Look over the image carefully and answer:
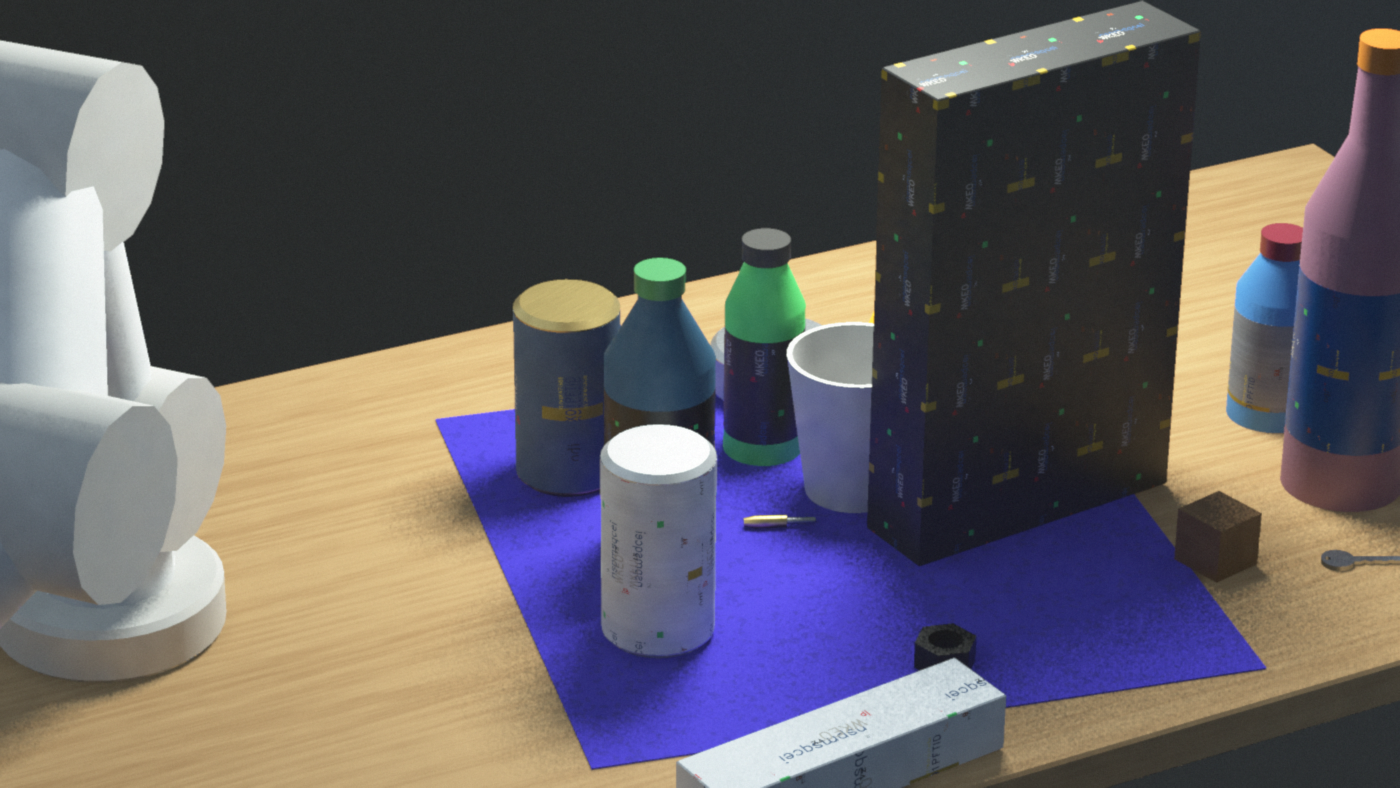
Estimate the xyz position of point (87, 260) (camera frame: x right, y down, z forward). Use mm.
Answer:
(-316, -69, 1926)

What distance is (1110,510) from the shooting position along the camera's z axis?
2.312m

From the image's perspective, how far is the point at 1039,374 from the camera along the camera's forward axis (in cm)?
223.9

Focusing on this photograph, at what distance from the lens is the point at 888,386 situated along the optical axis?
222.6 centimetres

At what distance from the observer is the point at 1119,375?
2278 mm

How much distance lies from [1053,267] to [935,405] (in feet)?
0.354

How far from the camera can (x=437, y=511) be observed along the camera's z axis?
2.307 m

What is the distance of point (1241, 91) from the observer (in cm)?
509.9

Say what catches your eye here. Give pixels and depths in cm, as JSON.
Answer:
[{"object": "key", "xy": [1349, 560], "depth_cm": 225.7}, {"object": "cube", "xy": [1217, 536], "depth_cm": 222.3}]

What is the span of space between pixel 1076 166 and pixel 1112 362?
14.5 cm

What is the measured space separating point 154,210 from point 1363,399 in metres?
2.709

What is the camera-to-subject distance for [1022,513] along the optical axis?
89.77 inches

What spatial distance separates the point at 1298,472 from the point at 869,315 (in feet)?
1.171

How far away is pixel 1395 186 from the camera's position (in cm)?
222.6

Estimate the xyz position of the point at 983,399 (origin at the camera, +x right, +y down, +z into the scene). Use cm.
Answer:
(16.9, 0.3, 222.2)

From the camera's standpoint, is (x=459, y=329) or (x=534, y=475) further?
(x=459, y=329)

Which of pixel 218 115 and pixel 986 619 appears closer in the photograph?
pixel 986 619

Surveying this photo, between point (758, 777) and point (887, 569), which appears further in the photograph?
point (887, 569)
